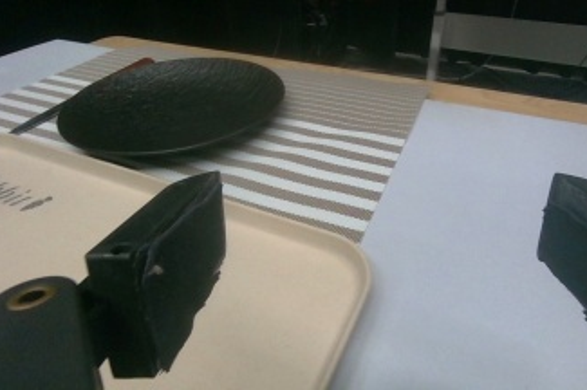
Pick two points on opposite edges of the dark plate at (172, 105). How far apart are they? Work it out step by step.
Real size ≈ 20.3 cm
Edges: (58, 125), (282, 88)
Size in pixels = √((282 - 58)² + (125 - 88)²) = 227 px
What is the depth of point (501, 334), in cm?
20.5
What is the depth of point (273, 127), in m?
0.38
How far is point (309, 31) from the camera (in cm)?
183.3
